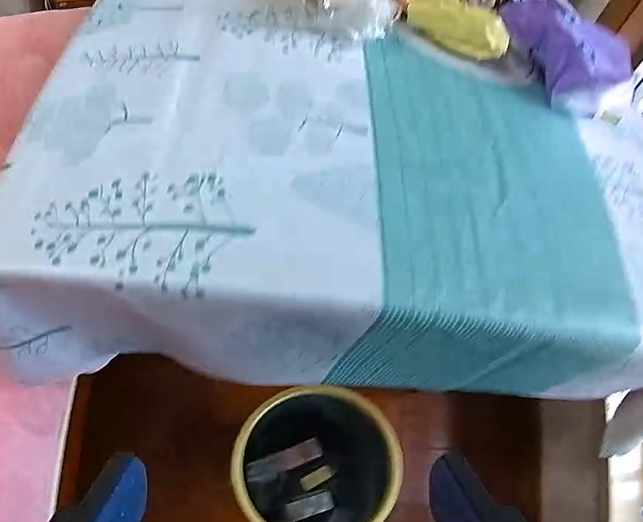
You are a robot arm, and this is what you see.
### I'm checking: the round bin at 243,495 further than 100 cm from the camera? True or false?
false

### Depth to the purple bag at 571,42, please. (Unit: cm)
About 36.5 cm.

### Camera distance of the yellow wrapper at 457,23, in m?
It's about 0.386 m away.

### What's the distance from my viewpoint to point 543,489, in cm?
Depth: 81.3 cm.

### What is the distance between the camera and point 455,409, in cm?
About 94.7 cm.

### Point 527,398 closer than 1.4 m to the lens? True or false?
true

